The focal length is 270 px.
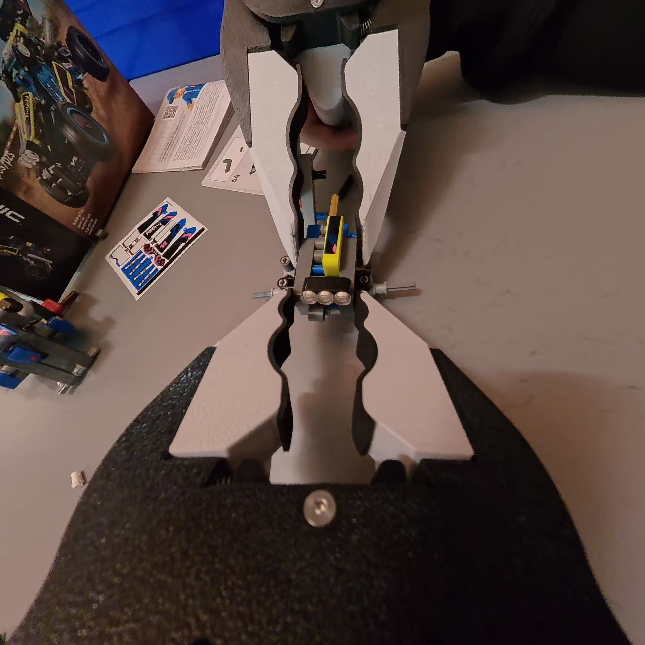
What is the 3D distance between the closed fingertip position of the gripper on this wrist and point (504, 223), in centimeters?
12.1

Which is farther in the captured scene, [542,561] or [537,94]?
[537,94]

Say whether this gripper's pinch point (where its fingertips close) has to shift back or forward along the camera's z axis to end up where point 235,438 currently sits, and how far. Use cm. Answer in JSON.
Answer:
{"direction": "back", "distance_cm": 8.7}

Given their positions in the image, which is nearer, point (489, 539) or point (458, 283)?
point (489, 539)

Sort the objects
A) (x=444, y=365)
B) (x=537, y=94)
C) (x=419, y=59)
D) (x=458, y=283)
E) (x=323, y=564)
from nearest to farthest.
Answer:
(x=323, y=564) → (x=444, y=365) → (x=419, y=59) → (x=458, y=283) → (x=537, y=94)

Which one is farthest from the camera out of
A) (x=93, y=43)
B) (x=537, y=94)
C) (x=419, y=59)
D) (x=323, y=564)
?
(x=93, y=43)

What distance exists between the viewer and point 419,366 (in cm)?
8.8

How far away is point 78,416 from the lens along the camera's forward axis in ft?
0.652

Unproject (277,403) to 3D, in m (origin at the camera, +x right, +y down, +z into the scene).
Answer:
(-0.012, 0.022, 0.075)

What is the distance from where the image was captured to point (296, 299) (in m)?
0.139

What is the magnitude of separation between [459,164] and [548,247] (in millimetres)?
84

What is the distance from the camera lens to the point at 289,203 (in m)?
0.140

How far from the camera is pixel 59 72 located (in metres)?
0.242

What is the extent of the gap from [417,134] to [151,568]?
270 millimetres

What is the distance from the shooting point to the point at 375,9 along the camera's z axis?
0.394 feet

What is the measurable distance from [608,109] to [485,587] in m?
0.271

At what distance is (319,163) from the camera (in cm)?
22.8

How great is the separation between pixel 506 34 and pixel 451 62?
0.074 m

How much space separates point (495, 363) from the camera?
0.138 metres

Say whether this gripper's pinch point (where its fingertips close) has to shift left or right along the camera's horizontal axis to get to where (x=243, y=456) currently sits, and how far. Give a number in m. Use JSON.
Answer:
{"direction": "left", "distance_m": 0.019}

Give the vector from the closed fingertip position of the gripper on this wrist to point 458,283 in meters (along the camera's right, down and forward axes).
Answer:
(0.080, -0.008, 0.006)

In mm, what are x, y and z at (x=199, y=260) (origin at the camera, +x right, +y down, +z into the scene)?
(-103, -51, 225)

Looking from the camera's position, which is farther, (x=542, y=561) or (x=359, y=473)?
(x=359, y=473)

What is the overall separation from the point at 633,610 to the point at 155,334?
0.920ft

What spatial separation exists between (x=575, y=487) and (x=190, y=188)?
0.346 m

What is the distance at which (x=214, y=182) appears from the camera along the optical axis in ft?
0.850

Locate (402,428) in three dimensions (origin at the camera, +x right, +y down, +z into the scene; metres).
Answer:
(0.020, 0.027, 0.068)
